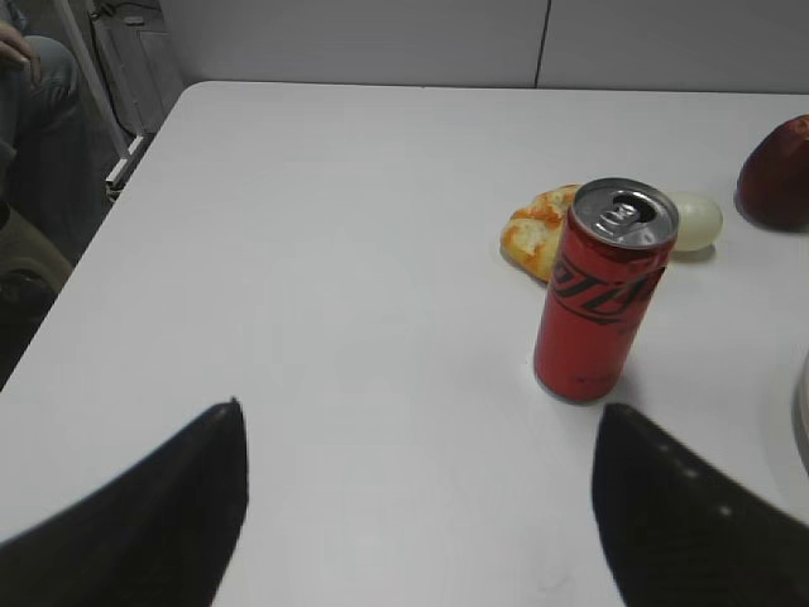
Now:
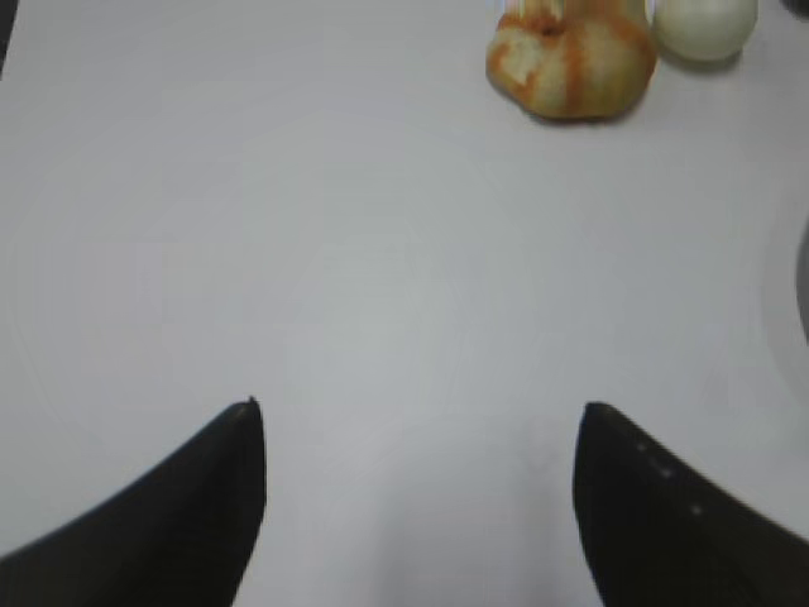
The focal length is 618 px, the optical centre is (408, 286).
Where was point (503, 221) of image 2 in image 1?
[514, 363]
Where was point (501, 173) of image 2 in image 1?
[512, 325]
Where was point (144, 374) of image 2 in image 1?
hidden
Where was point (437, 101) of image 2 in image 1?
[458, 268]
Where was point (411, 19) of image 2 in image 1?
[438, 210]
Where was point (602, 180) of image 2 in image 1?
hidden
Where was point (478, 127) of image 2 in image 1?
[492, 289]
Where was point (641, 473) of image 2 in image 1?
on the gripper
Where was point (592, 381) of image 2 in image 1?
hidden
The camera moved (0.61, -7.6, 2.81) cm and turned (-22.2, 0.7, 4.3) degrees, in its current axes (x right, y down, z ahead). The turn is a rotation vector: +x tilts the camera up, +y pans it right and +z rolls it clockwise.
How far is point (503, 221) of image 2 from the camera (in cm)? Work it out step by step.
Same point in image 1: (514, 363)
Lens distortion: small
Corrected for the turn = (514, 363) rotated by (22.2, -0.7, -4.3) degrees = (506, 111)
Disparity in y = 111 - 221 = -110 px
Pixels from centre = 111 - 286 = -175 px
Depth = (focal length · move down - pixels from centre · move ahead) / disparity = (618 · (-7.6) - (-175) · 2.81) / (-110) = (-4696.8 - (-491.75)) / (-110) = -4205.05 / (-110) = 38.2 cm
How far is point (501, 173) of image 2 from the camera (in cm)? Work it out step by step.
Same point in image 1: (512, 325)
Lens distortion: small
Corrected for the turn = (512, 325) rotated by (22.2, -0.7, -4.3) degrees = (503, 70)
Disparity in y = 70 - 173 = -103 px
Pixels from centre = 70 - 286 = -216 px
Depth = (focal length · move down - pixels from centre · move ahead) / disparity = (618 · (-7.6) - (-216) · 2.81) / (-103) = (-4696.8 - (-606.96)) / (-103) = -4089.84 / (-103) = 39.7 cm
